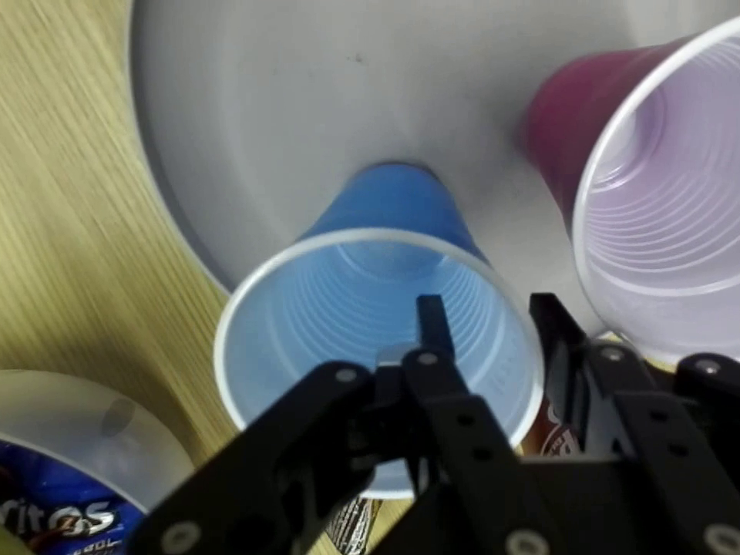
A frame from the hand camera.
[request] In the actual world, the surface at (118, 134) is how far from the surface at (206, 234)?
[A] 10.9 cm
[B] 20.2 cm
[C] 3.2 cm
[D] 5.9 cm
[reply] [D] 5.9 cm
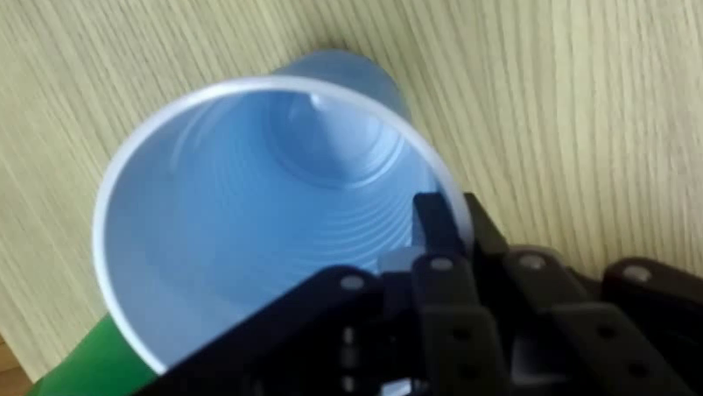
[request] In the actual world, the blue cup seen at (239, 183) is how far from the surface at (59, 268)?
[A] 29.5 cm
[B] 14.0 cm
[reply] [B] 14.0 cm
